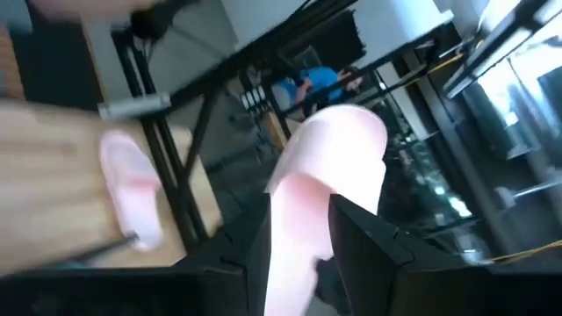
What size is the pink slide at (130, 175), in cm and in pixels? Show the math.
Real size ≈ 26.5 cm
Edge pixels: (116, 131), (154, 248)
Apparent size = √((154 − 116)² + (248 − 131)²) = 123 px
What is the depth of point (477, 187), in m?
3.456
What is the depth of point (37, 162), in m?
0.475
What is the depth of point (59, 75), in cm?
57.9
